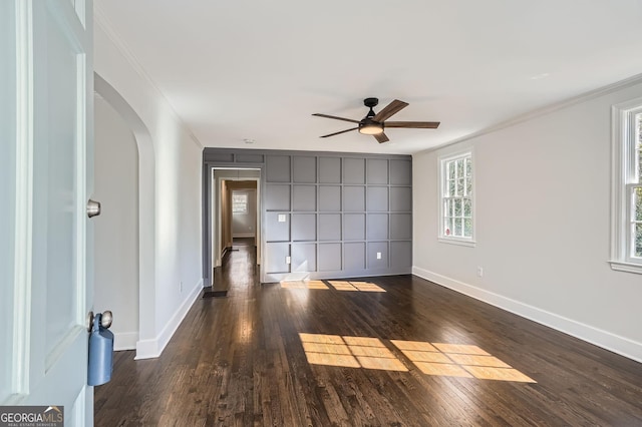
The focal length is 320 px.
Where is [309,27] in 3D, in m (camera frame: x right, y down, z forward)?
(-0.07, -1.12, 1.96)

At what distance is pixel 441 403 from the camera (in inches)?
84.3

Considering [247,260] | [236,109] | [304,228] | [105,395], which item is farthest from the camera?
[247,260]

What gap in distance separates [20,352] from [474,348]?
325 centimetres

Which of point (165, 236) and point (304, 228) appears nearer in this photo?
point (165, 236)

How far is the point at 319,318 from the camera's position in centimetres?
384

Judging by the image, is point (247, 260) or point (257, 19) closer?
point (257, 19)

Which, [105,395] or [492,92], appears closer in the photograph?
[105,395]

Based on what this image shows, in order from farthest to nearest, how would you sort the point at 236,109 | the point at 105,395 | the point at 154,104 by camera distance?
the point at 236,109 → the point at 154,104 → the point at 105,395

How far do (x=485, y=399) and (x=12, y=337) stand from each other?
253 cm

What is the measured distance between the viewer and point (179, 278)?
3707 millimetres

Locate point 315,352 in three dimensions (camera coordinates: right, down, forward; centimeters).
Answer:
(-5, 125, 291)

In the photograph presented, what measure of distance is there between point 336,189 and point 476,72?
369cm

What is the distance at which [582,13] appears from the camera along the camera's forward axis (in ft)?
6.03

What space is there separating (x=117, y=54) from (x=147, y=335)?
87.4 inches

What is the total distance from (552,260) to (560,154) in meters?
1.12

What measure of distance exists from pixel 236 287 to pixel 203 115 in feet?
9.62

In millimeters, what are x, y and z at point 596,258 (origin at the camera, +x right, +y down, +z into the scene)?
(2604, 422, 3068)

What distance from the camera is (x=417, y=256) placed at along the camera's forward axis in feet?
20.5

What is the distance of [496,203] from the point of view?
4.27 metres

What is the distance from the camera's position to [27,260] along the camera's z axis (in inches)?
22.4

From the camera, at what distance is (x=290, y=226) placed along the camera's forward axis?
590 centimetres

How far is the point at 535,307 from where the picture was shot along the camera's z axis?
12.1 ft
